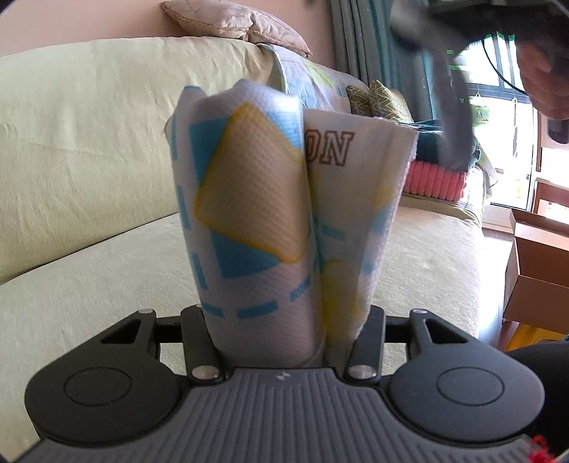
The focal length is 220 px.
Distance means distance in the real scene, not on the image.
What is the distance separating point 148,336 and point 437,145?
0.738 metres

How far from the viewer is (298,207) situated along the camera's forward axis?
0.061 meters

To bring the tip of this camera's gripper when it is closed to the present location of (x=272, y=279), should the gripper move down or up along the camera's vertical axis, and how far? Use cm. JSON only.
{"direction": "up", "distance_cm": 2.3}

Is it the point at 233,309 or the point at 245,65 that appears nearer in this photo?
the point at 233,309

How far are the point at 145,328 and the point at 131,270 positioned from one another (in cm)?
24.1

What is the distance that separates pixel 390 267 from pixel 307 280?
0.894 ft

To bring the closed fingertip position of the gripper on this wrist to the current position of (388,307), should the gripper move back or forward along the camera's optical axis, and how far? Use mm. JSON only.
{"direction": "forward", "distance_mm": 91}

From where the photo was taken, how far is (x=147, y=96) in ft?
1.219

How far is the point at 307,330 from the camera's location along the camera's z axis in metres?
0.069

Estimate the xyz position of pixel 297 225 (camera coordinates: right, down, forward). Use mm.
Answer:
(4, -3, 61)

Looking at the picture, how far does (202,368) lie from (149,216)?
46.6cm

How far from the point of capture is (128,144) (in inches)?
14.35

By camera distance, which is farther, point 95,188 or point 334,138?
point 95,188

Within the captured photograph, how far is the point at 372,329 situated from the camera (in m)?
0.077

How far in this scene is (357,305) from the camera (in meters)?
0.071

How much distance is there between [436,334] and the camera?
0.071 metres

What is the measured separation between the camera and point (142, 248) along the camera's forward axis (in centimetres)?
32.3

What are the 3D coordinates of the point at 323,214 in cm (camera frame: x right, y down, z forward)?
(1.3, -0.7, 6.9)

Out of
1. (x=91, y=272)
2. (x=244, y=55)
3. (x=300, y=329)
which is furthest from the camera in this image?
(x=244, y=55)

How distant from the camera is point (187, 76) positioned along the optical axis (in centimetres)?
44.2

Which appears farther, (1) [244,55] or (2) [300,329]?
(1) [244,55]

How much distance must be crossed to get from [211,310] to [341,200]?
0.052 meters

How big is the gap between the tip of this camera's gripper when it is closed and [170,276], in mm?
184

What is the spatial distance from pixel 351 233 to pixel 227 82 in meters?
0.685

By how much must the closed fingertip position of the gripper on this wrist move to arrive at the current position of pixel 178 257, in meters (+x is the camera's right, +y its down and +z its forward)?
(-0.146, -0.006, 0.168)

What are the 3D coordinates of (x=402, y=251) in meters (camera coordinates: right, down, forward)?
(0.199, 0.023, 0.333)

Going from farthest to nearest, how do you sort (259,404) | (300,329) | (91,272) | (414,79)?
1. (414,79)
2. (91,272)
3. (300,329)
4. (259,404)
